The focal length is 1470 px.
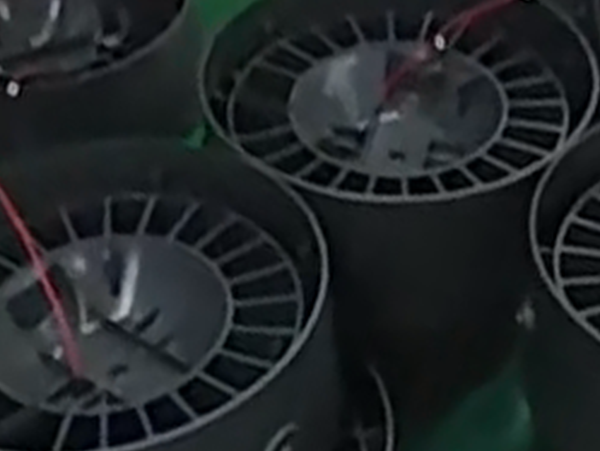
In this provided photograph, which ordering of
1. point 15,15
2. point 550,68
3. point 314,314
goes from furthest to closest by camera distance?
point 15,15 → point 550,68 → point 314,314

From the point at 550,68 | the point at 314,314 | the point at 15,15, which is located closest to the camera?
the point at 314,314

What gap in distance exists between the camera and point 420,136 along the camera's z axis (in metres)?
0.562

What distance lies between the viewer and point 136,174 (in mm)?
510

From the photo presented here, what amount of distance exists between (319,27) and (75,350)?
7.06 inches

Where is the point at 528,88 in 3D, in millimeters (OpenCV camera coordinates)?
(84, -51, 541)

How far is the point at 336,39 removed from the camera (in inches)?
22.64

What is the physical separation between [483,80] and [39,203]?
0.169 meters

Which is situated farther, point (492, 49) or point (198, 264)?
point (492, 49)

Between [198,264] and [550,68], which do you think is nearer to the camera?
[198,264]

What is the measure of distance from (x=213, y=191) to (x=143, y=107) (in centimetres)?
16.9

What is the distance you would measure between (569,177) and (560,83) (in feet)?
0.142

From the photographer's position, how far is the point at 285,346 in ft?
1.472

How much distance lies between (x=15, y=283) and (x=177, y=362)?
6.0cm

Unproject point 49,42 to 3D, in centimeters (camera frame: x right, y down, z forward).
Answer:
(-12.4, -9.0, 74.5)

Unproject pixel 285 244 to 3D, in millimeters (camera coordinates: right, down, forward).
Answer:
(-5, 6, 480)

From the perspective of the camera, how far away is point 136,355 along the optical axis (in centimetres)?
47.9

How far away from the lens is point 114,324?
48.9 cm

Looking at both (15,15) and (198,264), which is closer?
(198,264)

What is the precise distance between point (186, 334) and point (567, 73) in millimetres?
172

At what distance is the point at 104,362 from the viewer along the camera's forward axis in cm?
48.3

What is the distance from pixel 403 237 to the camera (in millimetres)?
491

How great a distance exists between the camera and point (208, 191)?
1.641ft
